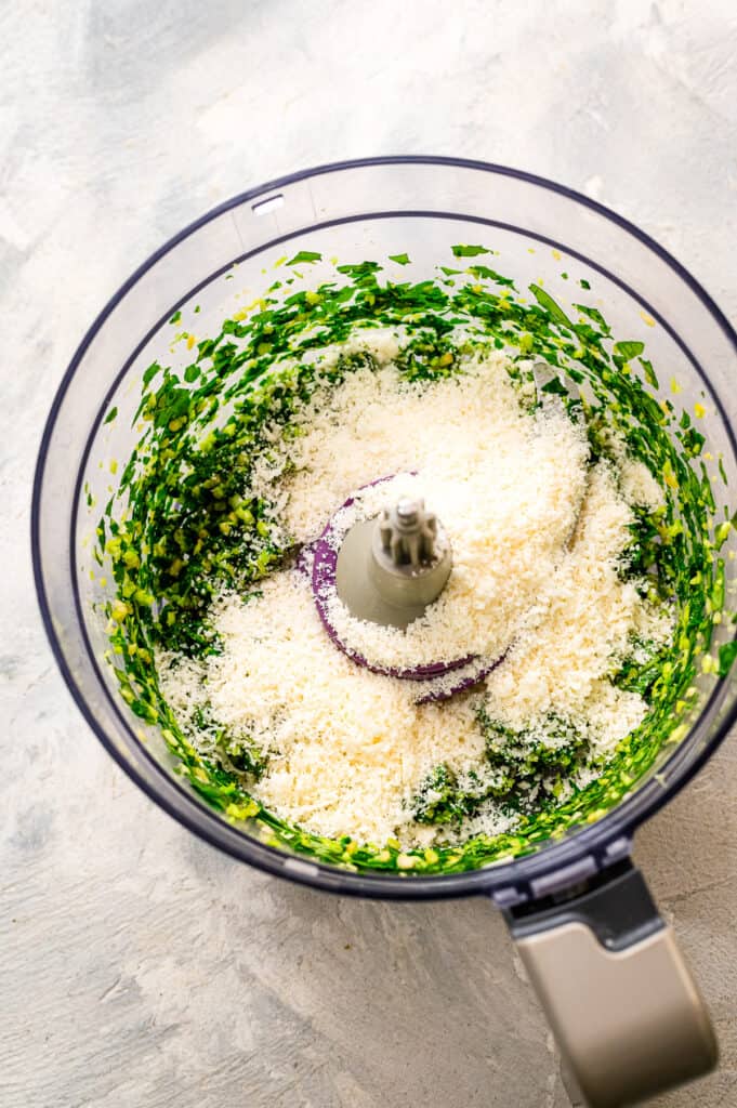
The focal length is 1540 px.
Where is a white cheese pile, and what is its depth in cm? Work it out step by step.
Location: (481, 608)
Opposite edges: (264, 803), (574, 426)
Apparent span = √((574 - 264)² + (803 - 426)²) = 488 px
Real span ≈ 13.5 cm
Depth = focal length × real span / apparent span = 1540 × 13.5 / 488 = 42.6 cm
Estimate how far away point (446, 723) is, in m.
0.428
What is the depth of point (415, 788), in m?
0.421
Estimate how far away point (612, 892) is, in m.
0.351
